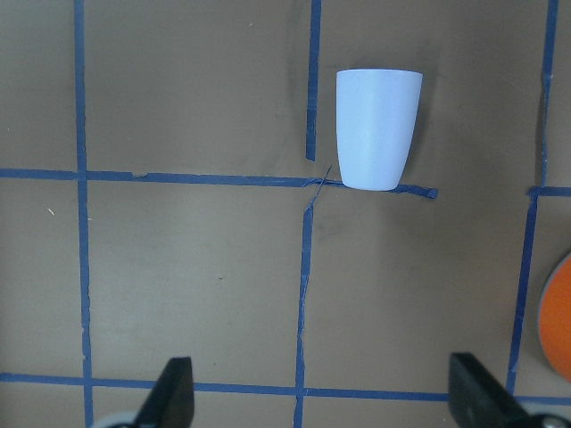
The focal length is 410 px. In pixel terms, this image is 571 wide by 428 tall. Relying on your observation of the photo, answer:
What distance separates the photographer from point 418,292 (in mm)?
450

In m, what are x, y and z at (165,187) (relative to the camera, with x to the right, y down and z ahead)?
(-0.129, -0.030, 0.442)

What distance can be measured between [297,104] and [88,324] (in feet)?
1.097

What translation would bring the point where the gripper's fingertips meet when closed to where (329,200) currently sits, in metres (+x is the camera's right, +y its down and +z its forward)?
(0.034, -0.074, 0.281)

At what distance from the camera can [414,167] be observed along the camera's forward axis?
43.5cm

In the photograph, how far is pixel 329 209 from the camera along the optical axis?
1.451 feet

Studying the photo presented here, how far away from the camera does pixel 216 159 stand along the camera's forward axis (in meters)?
0.437

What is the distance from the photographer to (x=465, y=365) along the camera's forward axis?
0.133 m

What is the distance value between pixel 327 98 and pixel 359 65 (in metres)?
0.045

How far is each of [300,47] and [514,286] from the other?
13.44 inches

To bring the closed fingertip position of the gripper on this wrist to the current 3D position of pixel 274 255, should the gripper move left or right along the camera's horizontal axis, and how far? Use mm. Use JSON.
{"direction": "left", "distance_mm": 26}

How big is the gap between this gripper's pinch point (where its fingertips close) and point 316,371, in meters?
0.327

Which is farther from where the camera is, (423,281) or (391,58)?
(423,281)

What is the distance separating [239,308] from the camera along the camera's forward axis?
18.02 inches

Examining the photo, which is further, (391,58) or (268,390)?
(268,390)

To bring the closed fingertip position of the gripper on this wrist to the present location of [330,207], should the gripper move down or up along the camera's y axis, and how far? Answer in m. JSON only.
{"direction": "up", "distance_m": 0.066}

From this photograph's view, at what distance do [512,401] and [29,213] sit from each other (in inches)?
18.99

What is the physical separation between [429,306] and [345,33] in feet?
0.990

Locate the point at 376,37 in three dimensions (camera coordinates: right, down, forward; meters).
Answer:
(0.092, -0.180, 0.420)

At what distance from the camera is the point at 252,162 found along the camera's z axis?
43.7cm

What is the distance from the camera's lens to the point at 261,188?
440mm

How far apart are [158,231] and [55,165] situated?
12.9 centimetres

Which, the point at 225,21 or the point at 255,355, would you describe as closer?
the point at 225,21

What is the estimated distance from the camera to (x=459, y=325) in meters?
0.454

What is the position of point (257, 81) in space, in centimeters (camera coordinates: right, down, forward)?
(-3.0, -13.8, 42.7)
